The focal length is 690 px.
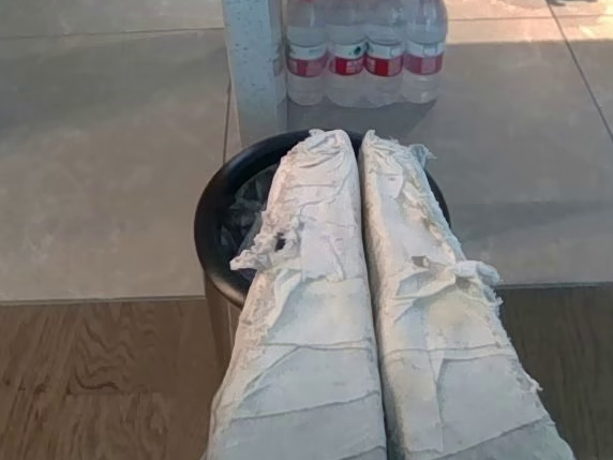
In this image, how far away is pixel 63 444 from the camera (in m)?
0.793

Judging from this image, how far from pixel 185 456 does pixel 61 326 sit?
0.248 metres

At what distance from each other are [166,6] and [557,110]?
0.771 m

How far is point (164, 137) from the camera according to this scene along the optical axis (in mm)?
1111

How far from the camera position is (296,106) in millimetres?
1156

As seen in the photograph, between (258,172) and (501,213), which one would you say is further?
(501,213)

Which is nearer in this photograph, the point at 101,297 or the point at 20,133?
the point at 101,297

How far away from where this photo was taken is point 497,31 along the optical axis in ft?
4.301

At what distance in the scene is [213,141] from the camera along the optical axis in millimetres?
1104

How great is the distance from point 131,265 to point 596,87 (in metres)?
0.831

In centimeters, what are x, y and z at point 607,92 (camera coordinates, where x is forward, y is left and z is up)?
(117.4, -50.9, 23.3)

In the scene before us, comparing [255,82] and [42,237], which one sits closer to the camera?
[255,82]

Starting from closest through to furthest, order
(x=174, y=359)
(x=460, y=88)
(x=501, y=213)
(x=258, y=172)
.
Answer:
(x=258, y=172)
(x=174, y=359)
(x=501, y=213)
(x=460, y=88)

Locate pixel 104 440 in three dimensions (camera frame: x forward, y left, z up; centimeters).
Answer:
(79.5, 23.2, -24.0)

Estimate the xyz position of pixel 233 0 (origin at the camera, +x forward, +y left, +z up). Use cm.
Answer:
(61.2, 6.7, 20.6)

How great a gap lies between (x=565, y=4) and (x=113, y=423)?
1.146 meters

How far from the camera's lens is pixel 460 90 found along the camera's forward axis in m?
1.195

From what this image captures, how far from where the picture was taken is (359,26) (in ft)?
3.458

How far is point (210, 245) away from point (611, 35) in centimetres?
104.3

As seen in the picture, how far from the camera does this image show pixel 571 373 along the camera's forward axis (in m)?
0.846

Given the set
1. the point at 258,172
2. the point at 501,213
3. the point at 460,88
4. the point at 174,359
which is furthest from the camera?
the point at 460,88

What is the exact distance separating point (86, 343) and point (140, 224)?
0.645ft

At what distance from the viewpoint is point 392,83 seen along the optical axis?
3.734 feet
